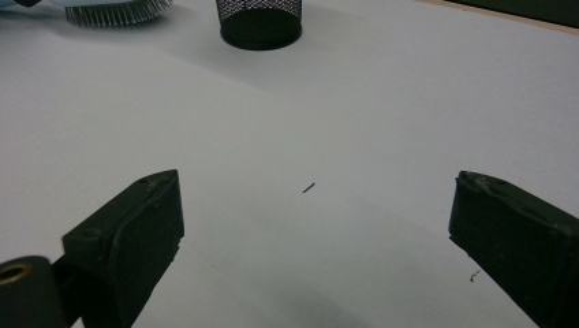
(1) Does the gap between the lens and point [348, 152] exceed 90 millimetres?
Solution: Yes.
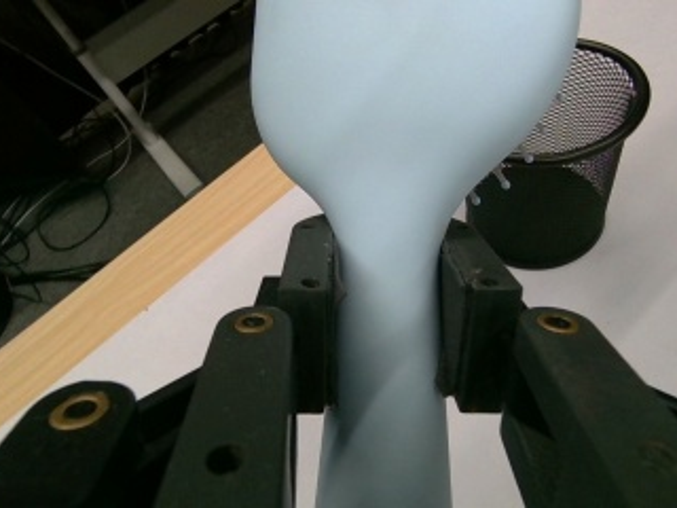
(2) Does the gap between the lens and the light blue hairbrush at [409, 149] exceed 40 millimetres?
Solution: Yes.
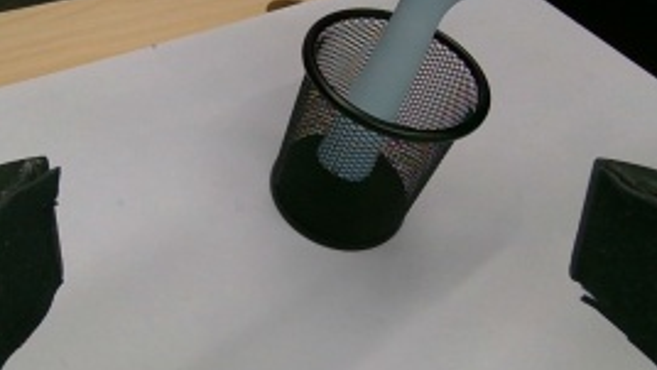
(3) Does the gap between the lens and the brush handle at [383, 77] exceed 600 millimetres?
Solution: No.
